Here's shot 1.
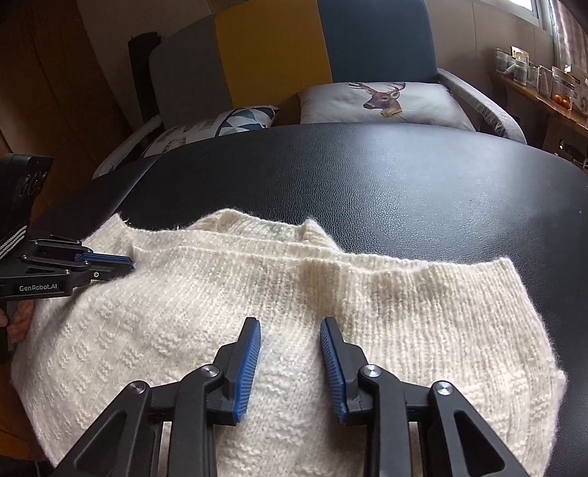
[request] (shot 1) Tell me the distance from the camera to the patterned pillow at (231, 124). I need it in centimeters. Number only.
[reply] 68.5
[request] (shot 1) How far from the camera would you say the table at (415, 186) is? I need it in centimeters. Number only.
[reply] 21.9
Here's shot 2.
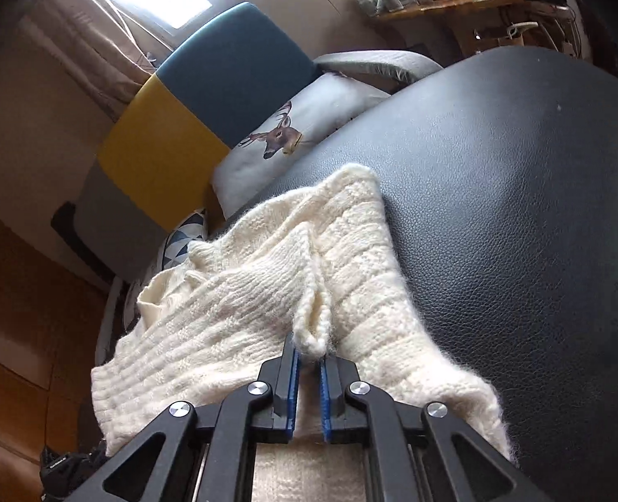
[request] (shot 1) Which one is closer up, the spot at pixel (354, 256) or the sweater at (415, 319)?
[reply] sweater at (415, 319)
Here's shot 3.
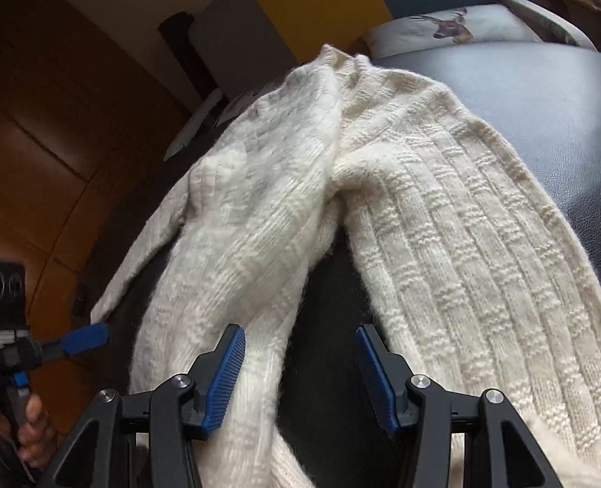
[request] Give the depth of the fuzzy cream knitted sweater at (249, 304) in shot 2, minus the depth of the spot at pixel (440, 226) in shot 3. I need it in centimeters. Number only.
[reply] 2.0
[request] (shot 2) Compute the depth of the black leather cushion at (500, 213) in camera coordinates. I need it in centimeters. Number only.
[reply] 10.9
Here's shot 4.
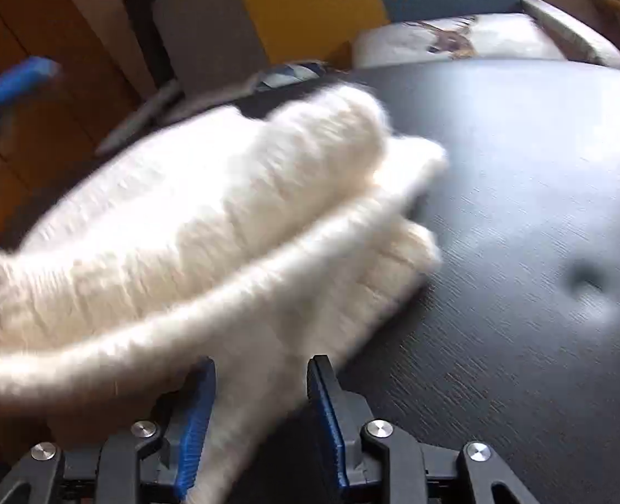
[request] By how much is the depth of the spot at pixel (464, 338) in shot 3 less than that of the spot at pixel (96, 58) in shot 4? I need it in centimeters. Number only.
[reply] 114.1
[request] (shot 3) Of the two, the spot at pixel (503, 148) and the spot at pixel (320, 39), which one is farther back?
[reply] spot at pixel (320, 39)
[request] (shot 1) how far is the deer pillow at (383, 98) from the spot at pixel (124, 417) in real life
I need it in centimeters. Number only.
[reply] 74.1
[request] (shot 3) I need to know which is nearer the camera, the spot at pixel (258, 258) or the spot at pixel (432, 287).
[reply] spot at pixel (432, 287)
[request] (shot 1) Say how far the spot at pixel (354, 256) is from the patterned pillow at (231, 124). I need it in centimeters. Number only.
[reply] 68.6
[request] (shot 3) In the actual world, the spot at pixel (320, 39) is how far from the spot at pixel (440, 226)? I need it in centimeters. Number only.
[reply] 88.7
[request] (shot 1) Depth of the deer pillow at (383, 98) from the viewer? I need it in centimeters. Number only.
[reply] 56.4
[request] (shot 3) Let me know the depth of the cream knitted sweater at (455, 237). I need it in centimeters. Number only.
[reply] 12.6
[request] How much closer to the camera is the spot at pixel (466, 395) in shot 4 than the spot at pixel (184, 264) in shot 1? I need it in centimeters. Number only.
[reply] 5.4
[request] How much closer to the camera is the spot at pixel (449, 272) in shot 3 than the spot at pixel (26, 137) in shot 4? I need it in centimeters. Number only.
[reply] 85.2
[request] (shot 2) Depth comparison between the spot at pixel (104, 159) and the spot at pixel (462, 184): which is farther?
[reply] spot at pixel (104, 159)
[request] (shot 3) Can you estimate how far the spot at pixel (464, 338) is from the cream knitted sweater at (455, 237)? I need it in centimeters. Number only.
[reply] 5.5
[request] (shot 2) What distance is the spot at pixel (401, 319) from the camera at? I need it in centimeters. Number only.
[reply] 10.4
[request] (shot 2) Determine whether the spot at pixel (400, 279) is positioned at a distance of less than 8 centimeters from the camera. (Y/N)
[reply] N
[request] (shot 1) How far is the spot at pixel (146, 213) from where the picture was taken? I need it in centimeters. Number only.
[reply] 29.5
